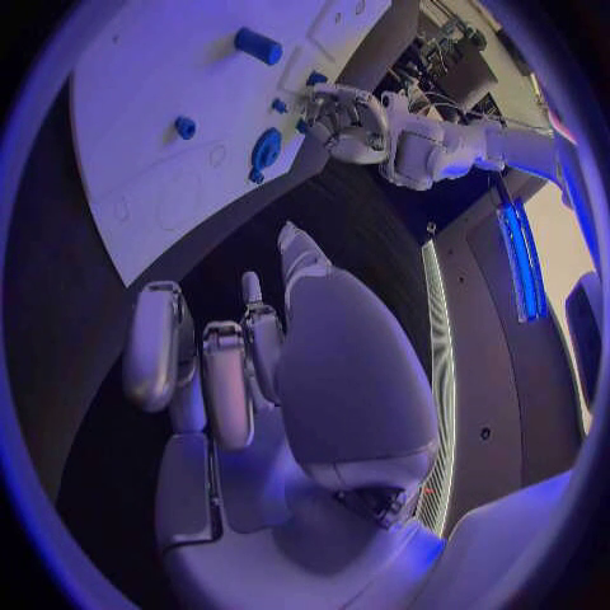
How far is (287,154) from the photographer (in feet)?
1.048

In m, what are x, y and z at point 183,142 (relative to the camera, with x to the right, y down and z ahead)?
(-0.106, -0.119, 0.108)

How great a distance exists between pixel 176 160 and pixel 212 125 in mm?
47

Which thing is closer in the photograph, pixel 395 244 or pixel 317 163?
pixel 317 163

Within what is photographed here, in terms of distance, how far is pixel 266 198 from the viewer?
16.49 inches

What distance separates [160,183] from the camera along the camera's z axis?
0.113 m

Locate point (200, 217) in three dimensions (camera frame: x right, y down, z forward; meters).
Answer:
(-0.145, -0.101, 0.212)

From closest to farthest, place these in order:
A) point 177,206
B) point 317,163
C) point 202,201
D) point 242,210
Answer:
point 177,206, point 202,201, point 242,210, point 317,163

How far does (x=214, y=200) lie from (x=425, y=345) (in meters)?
1.662

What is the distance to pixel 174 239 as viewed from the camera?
186mm

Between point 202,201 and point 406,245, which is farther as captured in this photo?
point 406,245

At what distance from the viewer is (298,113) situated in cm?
22.8

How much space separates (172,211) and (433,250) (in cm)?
276.0

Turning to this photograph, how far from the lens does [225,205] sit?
0.254 m

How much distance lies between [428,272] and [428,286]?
0.774 feet

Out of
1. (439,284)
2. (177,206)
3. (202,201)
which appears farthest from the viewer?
(439,284)

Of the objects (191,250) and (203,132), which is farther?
(191,250)

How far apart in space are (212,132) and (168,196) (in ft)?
0.231

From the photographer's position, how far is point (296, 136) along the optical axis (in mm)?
288

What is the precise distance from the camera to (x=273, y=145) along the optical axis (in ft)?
0.733

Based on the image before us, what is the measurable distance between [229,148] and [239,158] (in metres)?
0.034

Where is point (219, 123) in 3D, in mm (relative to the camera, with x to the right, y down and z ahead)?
(-83, -149, 127)

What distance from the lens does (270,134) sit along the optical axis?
0.205m
